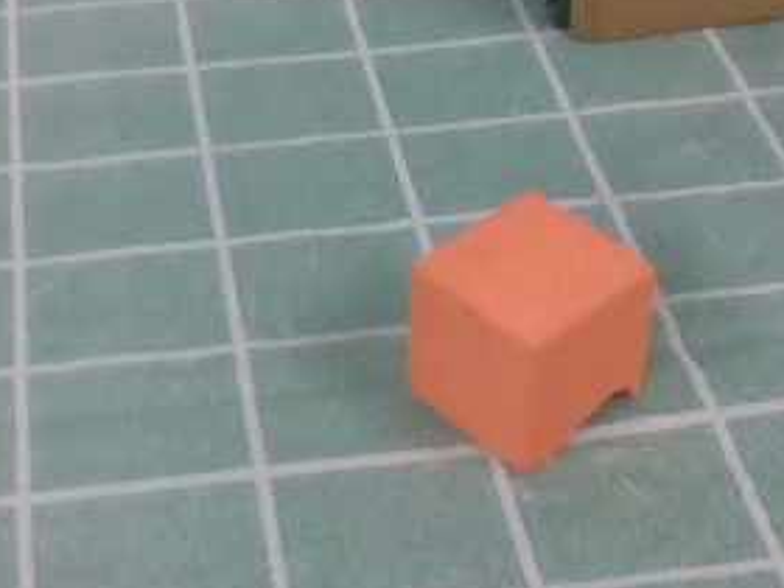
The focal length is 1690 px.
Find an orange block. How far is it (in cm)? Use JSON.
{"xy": [530, 309], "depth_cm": 33.1}
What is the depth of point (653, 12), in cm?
46.8
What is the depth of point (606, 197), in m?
0.420
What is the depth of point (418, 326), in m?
0.350
